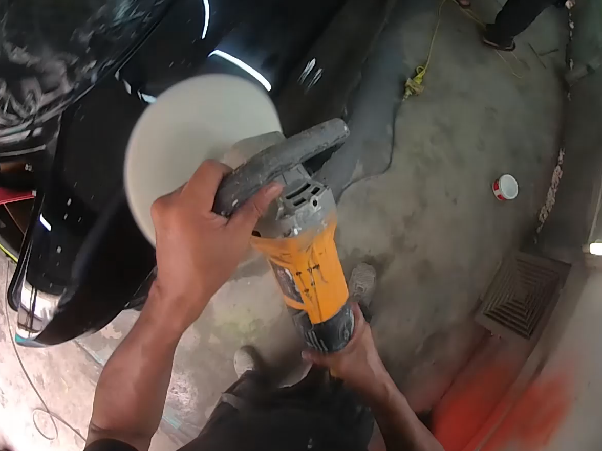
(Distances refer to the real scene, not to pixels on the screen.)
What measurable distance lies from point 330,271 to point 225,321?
1.170 meters

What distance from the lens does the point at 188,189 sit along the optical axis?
0.217 metres

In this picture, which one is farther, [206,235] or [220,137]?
[220,137]

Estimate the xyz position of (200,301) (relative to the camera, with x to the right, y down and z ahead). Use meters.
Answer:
(-0.083, 0.062, 0.245)

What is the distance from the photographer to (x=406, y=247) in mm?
1356

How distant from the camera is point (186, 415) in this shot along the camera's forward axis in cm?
134.9

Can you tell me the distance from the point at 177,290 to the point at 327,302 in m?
0.188

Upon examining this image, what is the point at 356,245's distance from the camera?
1.349 metres

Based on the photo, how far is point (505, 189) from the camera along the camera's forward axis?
51.84 inches

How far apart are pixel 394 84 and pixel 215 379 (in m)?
1.681

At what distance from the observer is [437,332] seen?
1338mm

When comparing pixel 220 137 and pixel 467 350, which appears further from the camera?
pixel 467 350

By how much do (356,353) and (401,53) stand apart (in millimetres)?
1490

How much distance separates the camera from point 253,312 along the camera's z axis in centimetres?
131.7

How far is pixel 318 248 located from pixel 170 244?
0.547 ft

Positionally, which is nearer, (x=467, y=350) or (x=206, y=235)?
(x=206, y=235)

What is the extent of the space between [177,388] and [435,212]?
1537 millimetres

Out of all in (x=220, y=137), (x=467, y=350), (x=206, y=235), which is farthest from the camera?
(x=467, y=350)

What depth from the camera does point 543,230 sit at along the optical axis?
1367 mm

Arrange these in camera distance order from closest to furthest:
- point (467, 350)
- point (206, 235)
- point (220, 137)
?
1. point (206, 235)
2. point (220, 137)
3. point (467, 350)

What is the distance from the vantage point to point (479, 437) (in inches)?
32.53

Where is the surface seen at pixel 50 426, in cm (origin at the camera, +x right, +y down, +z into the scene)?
(-188.4, 150.8, 145.6)

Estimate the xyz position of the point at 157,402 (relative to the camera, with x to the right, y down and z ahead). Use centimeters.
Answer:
(-15.4, 19.2, 27.8)
